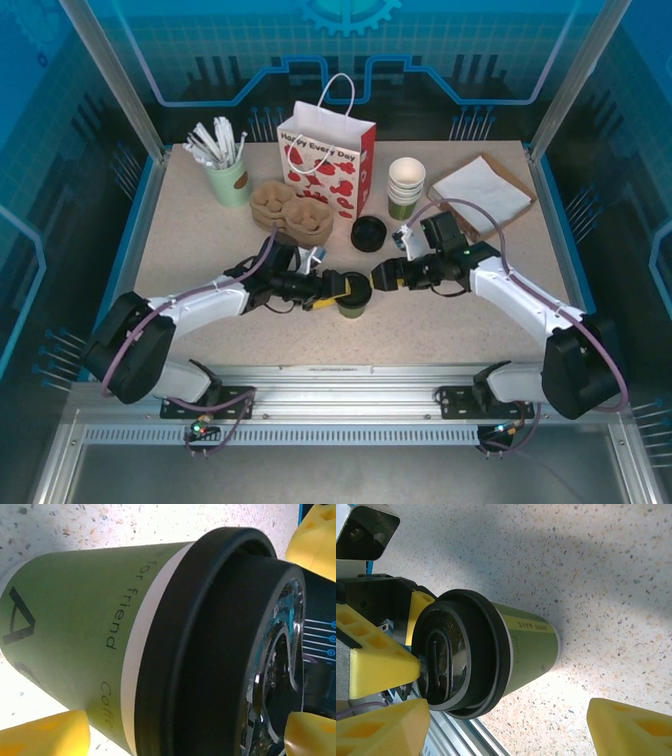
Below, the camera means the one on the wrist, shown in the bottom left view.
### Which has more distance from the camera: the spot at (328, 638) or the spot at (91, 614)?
the spot at (328, 638)

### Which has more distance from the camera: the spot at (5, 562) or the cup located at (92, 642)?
the spot at (5, 562)

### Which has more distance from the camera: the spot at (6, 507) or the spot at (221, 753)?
the spot at (6, 507)

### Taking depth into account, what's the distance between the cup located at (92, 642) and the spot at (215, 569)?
approximately 1.6 inches

